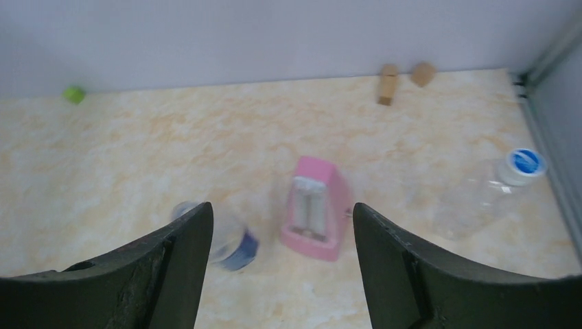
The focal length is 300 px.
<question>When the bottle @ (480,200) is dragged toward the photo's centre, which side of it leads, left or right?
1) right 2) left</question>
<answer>2</answer>
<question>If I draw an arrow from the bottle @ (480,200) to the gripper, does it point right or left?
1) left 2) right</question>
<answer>1</answer>
